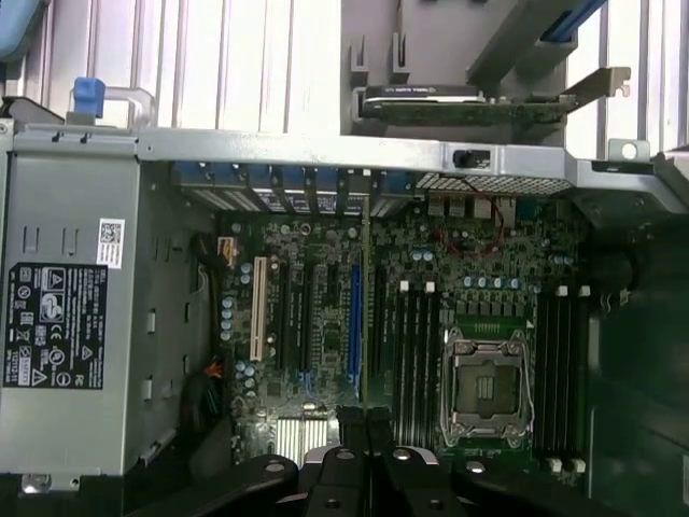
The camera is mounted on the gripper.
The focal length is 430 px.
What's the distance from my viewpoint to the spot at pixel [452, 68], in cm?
38.8
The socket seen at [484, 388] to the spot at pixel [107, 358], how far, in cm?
29.1
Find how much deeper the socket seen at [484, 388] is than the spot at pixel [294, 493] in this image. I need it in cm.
26.7
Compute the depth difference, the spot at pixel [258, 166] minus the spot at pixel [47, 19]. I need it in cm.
-13.3
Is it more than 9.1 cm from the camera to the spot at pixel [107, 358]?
Yes.
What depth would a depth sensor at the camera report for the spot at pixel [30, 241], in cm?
21.6
